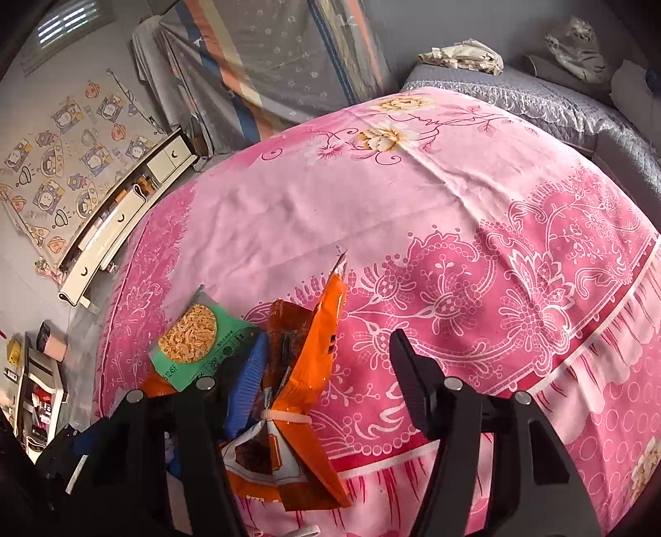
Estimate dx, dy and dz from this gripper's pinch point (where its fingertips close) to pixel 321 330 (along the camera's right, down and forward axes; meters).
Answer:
(-0.005, -0.011, -0.027)

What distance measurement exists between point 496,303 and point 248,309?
0.180 m

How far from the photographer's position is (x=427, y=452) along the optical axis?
0.099 m

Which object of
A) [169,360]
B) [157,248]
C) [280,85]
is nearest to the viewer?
[169,360]

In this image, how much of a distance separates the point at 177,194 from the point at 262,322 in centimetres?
36.9

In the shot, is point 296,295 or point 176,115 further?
point 176,115

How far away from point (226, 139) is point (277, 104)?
687 mm

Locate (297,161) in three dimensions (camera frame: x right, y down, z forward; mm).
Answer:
(-45, -142, 315)

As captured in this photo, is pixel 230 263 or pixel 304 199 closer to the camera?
pixel 230 263

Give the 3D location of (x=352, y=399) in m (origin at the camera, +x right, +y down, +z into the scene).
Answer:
(0.012, 0.075, 0.132)

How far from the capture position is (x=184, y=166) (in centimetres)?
208.6

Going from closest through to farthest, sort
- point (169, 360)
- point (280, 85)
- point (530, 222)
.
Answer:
point (169, 360) < point (530, 222) < point (280, 85)

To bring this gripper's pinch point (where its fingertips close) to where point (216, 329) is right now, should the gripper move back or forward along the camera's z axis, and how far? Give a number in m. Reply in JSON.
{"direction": "forward", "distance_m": 0.027}

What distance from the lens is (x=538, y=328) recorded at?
117 mm

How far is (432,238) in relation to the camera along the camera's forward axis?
18.0 cm

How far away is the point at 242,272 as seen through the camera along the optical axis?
0.218 meters

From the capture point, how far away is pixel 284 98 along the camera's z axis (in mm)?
1463

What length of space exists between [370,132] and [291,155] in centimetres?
11.7

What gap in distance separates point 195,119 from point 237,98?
24.01 inches

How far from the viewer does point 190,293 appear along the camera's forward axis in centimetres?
21.9

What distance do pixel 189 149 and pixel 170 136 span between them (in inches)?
11.16

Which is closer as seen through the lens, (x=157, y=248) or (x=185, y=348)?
(x=185, y=348)

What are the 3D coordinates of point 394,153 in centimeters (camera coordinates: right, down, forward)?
(7.3, -13.2, 26.4)

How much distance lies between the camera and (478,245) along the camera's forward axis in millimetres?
166

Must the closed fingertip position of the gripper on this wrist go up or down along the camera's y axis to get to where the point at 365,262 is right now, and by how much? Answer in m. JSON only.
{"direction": "up", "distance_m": 0.041}

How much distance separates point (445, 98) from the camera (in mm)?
343

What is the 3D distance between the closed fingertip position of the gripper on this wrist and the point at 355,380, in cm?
3.4
